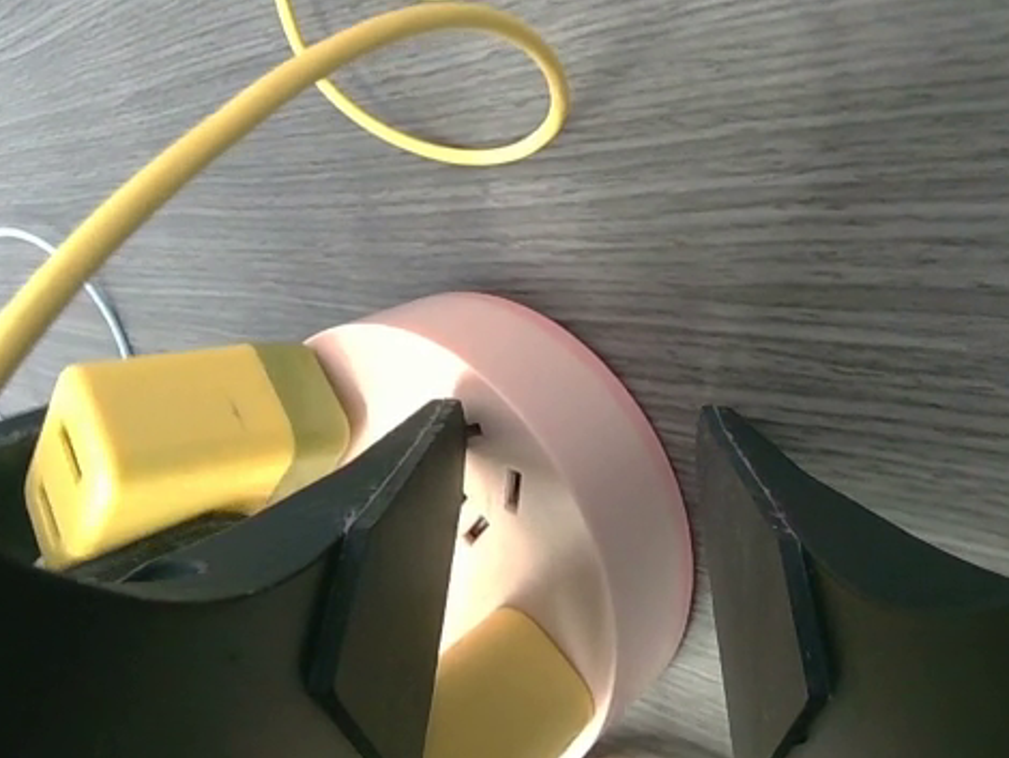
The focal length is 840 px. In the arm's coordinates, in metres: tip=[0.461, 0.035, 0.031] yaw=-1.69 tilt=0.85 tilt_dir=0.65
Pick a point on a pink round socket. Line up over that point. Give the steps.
Pink round socket: pixel (572, 535)
Going straight down, the gripper lands at: (579, 420)
Offset right in the picture ≈ 0.006 m
Offset up in the picture ≈ -0.016 m
Picture right, in the arm's axes = (cos(yaw), sin(yaw)) = (cos(-1.69), sin(-1.69)) = (-0.119, -0.993)
Picture up, in the arm's axes = (-sin(yaw), cos(yaw)) = (0.993, -0.119)
Move = offset right · picture right + offset up · picture up = 0.006 · (-0.119, -0.993) + (-0.016) · (0.993, -0.119) = (-0.017, -0.004) m
Target = tip + move = (0.461, 0.035) + (-0.017, -0.004) = (0.444, 0.031) m
Distance to move = √((-0.017)² + (-0.004)²) = 0.017 m
Lined up to begin with (within 0.02 m)? 0.017 < 0.02, so yes
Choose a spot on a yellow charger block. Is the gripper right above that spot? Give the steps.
Yellow charger block: pixel (514, 705)
Going straight down, the gripper lands at: (579, 420)
Offset right in the picture ≈ 0.007 m (measured parallel to the ground, though from here the point appears left of the landing spot)
Offset up in the picture ≈ -0.040 m
Picture right, in the arm's axes = (cos(yaw), sin(yaw)) = (cos(-1.69), sin(-1.69)) = (-0.119, -0.993)
Picture up, in the arm's axes = (-sin(yaw), cos(yaw)) = (0.993, -0.119)
Move = offset right · picture right + offset up · picture up = 0.007 · (-0.119, -0.993) + (-0.040) · (0.993, -0.119) = (-0.041, -0.002) m
Target = tip + move = (0.461, 0.035) + (-0.041, -0.002) = (0.420, 0.033) m
Distance to move = √((-0.041)² + (-0.002)²) = 0.041 m
Lined up (within 0.02 m)? 0.041 ≥ 0.02, so no
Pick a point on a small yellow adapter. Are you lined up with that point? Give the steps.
Small yellow adapter: pixel (151, 443)
Going straight down, the gripper lands at: (579, 420)
Offset right in the picture ≈ -0.046 m
Offset up in the picture ≈ 0.002 m
Picture right, in the arm's axes = (cos(yaw), sin(yaw)) = (cos(-1.69), sin(-1.69)) = (-0.119, -0.993)
Picture up, in the arm's axes = (-sin(yaw), cos(yaw)) = (0.993, -0.119)
Move = offset right · picture right + offset up · picture up = -0.046 · (-0.119, -0.993) + 0.002 · (0.993, -0.119) = (0.007, 0.045) m
Target = tip + move = (0.461, 0.035) + (0.007, 0.045) = (0.468, 0.080) m
Distance to move = √(0.007² + 0.045²) = 0.046 m
Lined up (within 0.02 m)? 0.046 ≥ 0.02, so no
